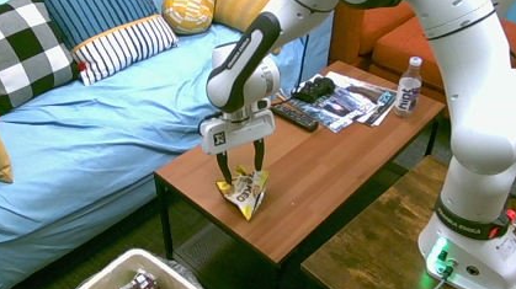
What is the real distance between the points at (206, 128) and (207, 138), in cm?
2.4
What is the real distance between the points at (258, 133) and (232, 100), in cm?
23.6
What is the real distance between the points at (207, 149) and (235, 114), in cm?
10.7
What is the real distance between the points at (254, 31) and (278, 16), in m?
0.057
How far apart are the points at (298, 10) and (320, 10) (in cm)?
4.1
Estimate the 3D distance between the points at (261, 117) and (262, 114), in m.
0.011
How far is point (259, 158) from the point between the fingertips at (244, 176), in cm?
6.1
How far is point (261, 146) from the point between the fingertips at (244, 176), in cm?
8.9
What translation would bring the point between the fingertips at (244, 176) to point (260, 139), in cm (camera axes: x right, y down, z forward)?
4.1, -9.6, -1.1
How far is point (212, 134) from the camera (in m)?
1.166
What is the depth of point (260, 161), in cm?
126.7
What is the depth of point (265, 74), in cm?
107.6
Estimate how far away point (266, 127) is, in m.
1.247
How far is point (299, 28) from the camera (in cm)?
93.5
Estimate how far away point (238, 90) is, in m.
1.009
